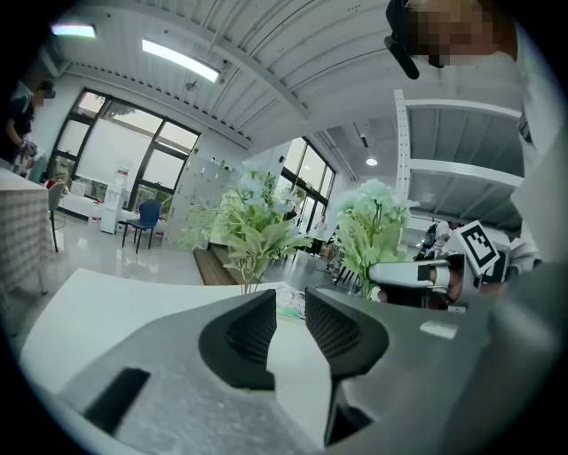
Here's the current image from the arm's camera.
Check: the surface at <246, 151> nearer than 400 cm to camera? yes
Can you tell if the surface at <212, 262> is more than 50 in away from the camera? yes
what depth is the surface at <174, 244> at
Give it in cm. around 209.6 cm
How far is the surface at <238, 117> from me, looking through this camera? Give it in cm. around 222.4 cm
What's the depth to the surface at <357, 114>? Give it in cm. around 135.6 cm
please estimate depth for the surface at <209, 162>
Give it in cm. around 229.0 cm
